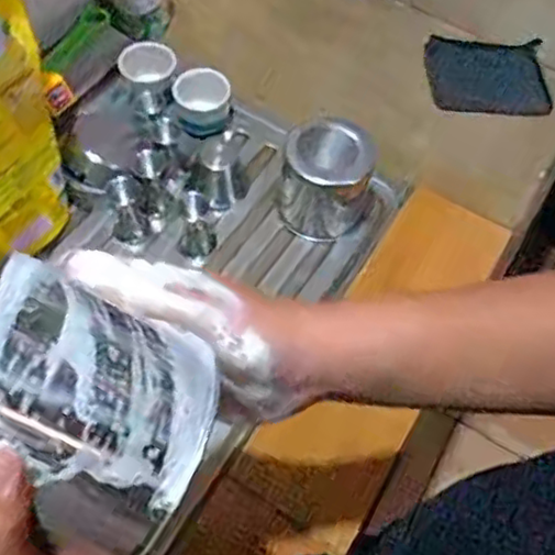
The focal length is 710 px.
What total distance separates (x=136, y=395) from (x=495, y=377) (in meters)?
0.200

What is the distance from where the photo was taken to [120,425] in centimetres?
26.0

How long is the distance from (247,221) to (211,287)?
0.462 metres

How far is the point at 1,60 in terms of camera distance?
65.3 cm

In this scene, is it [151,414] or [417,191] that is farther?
[417,191]

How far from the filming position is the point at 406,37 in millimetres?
1021

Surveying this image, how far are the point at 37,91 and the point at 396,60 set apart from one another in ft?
1.895

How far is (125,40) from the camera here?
90.3cm

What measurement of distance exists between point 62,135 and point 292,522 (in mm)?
443

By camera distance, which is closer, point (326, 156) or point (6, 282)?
point (6, 282)

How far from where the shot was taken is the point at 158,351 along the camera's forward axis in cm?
28.2

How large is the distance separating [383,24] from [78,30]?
1.430 ft

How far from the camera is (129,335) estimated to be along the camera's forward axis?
27.8cm

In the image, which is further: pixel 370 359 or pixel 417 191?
pixel 417 191

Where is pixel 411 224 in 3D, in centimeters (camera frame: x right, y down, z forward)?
(14.8, -5.9, 77.3)

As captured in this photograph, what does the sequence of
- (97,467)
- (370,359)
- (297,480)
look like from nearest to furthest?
(97,467) < (370,359) < (297,480)

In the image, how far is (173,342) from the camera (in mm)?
294

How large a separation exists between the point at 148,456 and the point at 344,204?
0.548 meters

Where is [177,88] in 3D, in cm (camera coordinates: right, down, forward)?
(-11.6, -21.9, 80.4)

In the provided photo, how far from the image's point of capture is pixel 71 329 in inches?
10.29

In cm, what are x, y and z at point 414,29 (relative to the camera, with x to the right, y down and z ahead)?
(20.1, -36.3, 100.2)

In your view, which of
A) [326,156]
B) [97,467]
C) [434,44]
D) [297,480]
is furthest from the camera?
[434,44]

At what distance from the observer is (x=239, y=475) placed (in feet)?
2.003
